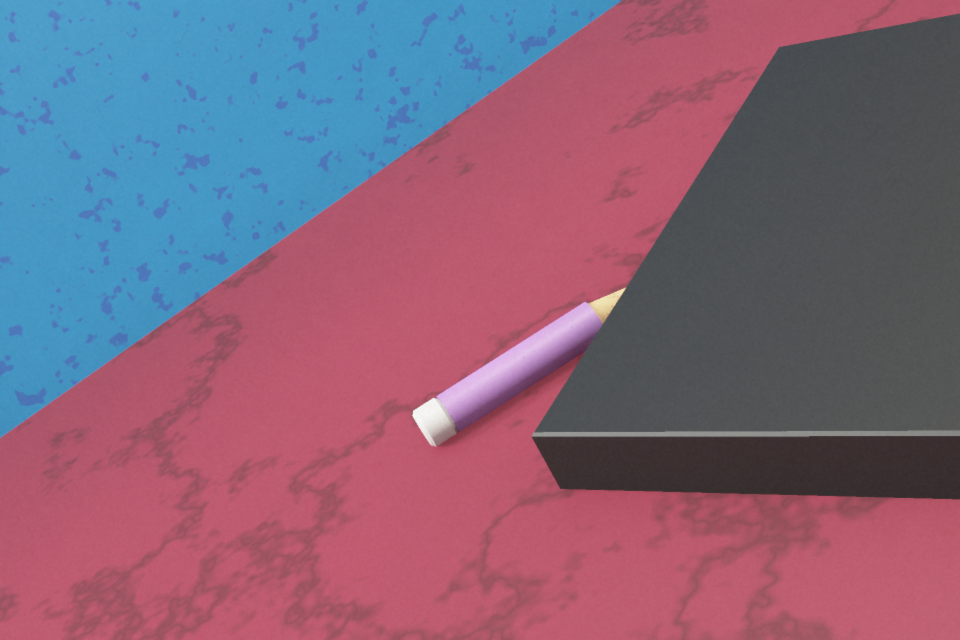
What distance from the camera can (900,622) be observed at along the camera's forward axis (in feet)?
0.956

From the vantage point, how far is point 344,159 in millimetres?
758

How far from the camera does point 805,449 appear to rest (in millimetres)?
323

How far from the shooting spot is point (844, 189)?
39.5cm

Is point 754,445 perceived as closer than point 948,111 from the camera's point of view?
Yes

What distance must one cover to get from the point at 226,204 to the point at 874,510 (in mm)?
477

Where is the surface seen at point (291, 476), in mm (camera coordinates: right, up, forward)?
(-58, -48, 442)

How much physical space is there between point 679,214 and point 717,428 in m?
0.106

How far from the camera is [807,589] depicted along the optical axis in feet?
1.017

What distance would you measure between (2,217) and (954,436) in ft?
1.662

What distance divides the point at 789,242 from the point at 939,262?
0.154ft

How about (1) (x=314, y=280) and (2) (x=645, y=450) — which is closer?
(2) (x=645, y=450)

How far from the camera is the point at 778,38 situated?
0.543m

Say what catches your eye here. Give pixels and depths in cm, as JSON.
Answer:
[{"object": "marker", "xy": [513, 371], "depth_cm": 41.6}]

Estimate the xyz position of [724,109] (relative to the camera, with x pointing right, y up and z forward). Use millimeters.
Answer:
(87, 75, 514)

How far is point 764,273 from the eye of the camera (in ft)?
1.243

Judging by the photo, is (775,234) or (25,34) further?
(25,34)

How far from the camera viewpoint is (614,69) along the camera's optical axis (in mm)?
588
